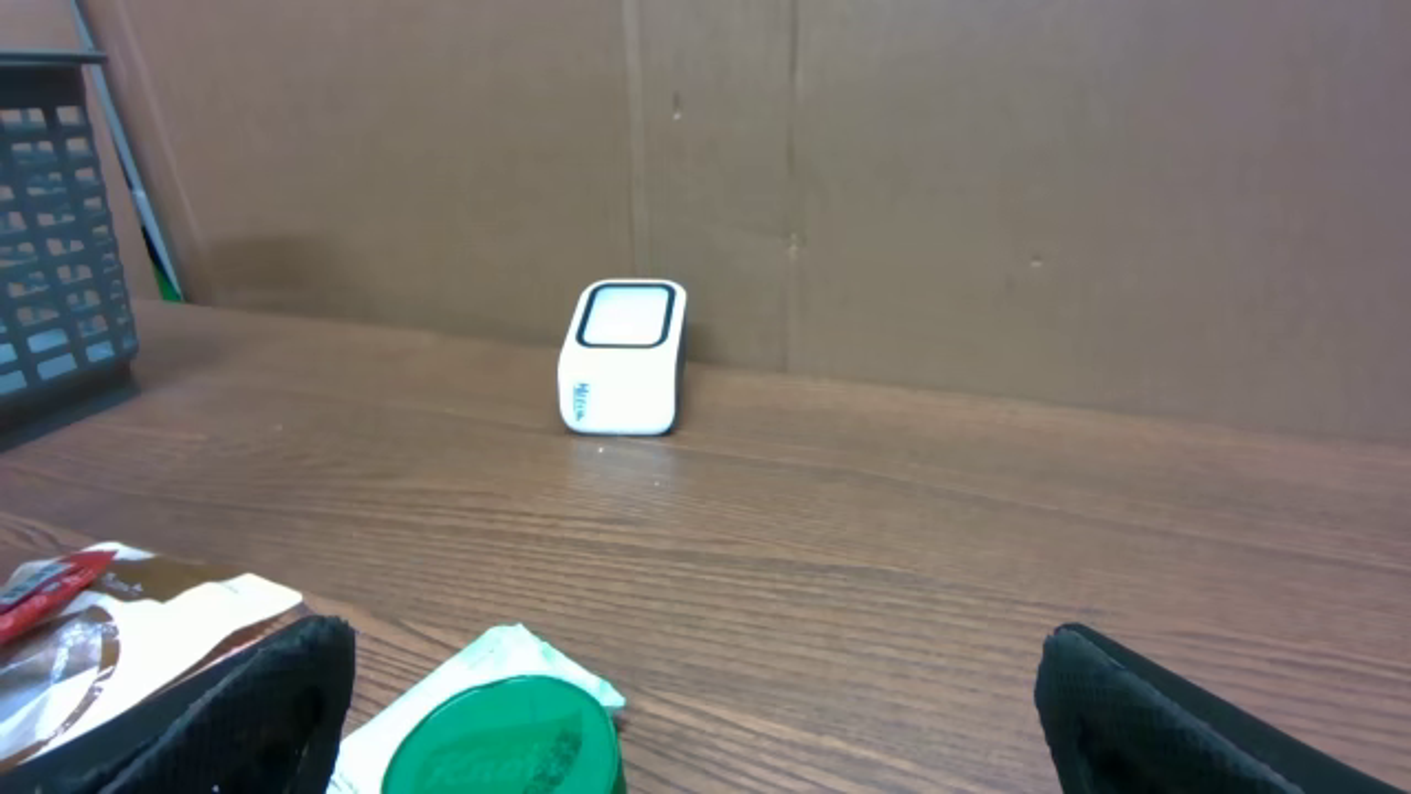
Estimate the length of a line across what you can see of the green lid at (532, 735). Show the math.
Physical size ~ 6.1 cm
Edges: (408, 735), (614, 735)
Apparent size = 614 - 408 = 206 px
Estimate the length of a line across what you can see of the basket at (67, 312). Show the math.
Physical size ~ 25.7 cm
Edges: (68, 54), (68, 389)
Apparent size = 389 - 54 = 335 px
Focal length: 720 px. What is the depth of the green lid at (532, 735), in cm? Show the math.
Depth = focal length * physical size / apparent size = 720 * 6.1 / 206 = 21.3 cm
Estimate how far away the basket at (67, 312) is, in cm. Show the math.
Depth = focal length * physical size / apparent size = 720 * 25.7 / 335 = 55.2 cm
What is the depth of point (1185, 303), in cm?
51.9
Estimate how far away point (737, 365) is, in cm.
67.9
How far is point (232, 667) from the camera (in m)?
0.07
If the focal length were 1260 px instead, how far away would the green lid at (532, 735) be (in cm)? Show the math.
Depth = focal length * physical size / apparent size = 1260 * 6.1 / 206 = 37.3 cm
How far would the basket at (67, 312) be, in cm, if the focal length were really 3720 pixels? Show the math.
Depth = focal length * physical size / apparent size = 3720 * 25.7 / 335 = 285.4 cm
